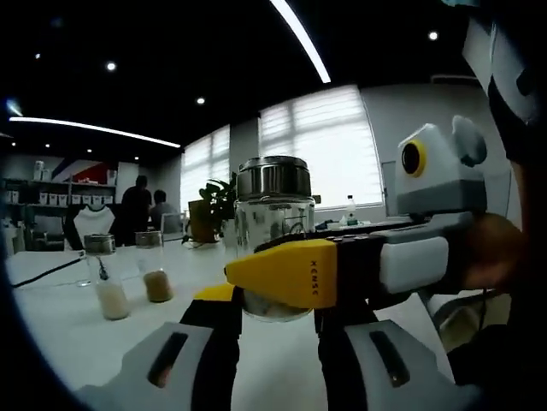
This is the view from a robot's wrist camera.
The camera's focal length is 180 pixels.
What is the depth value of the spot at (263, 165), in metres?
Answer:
0.088 metres
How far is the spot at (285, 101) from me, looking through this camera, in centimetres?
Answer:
261.7 centimetres
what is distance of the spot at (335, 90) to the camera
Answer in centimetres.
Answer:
221.0 centimetres
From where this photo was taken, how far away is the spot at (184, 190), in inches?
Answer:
148.9 inches
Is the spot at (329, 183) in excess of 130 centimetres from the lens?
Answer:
yes
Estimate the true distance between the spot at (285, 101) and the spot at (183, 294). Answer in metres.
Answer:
2.996 metres
